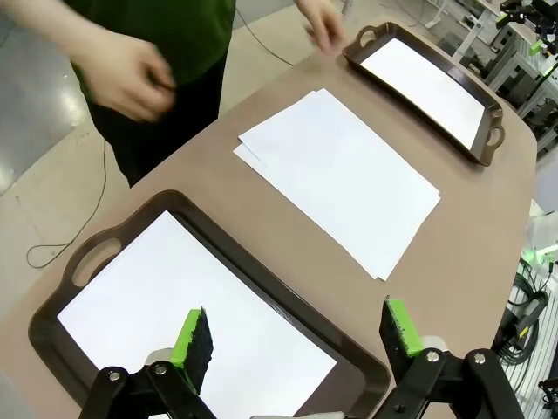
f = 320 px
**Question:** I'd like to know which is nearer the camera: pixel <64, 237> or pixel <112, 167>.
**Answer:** pixel <64, 237>

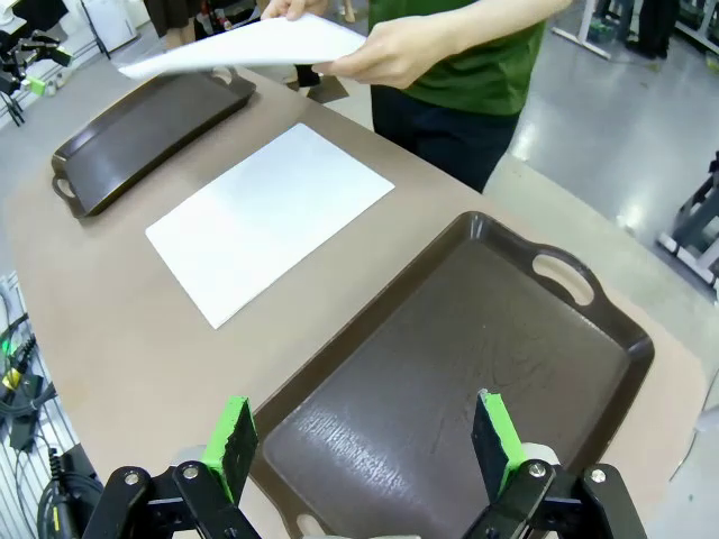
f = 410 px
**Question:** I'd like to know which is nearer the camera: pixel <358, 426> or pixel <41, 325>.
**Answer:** pixel <358, 426>

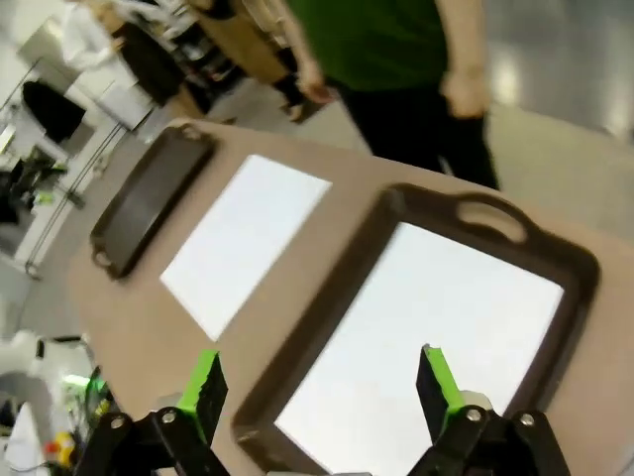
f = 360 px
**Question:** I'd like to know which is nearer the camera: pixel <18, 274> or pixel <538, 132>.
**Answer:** pixel <538, 132>

